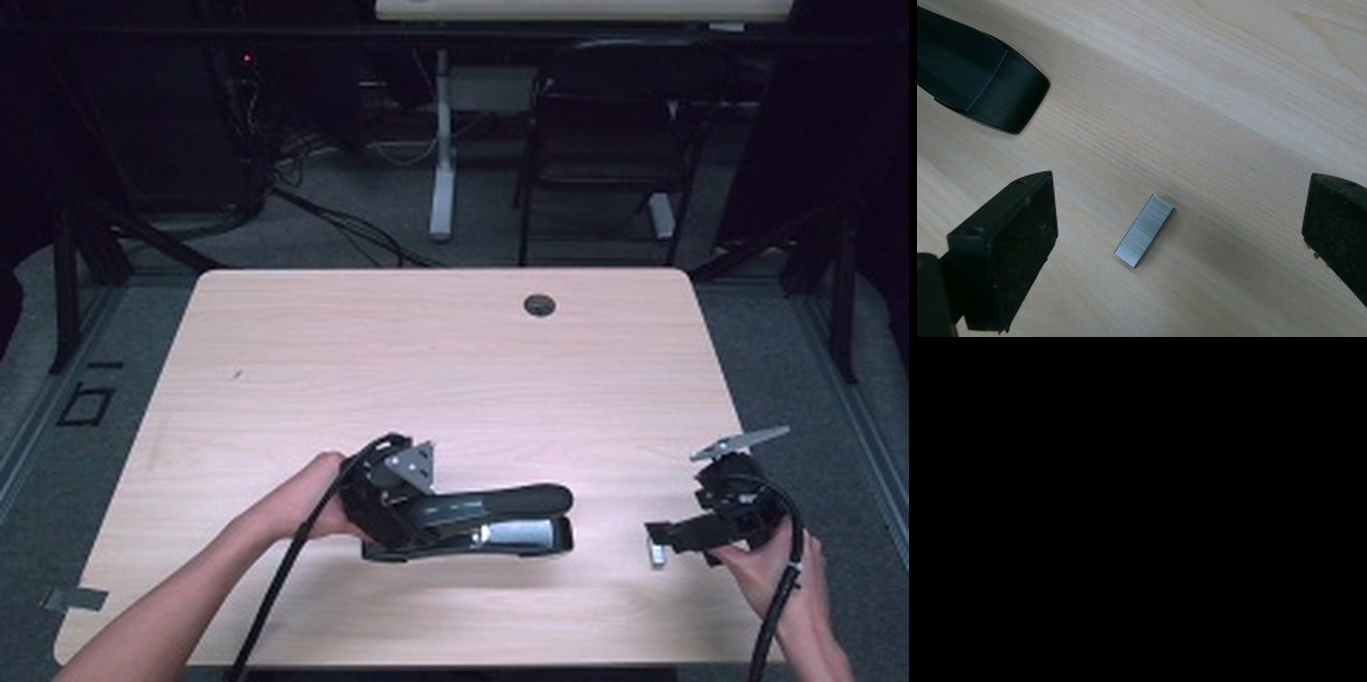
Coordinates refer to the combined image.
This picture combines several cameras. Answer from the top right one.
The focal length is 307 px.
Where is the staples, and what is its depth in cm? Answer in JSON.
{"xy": [1146, 232], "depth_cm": 14.3}
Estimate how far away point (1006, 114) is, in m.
0.170
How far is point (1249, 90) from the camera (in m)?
0.159
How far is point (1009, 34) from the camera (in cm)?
19.4
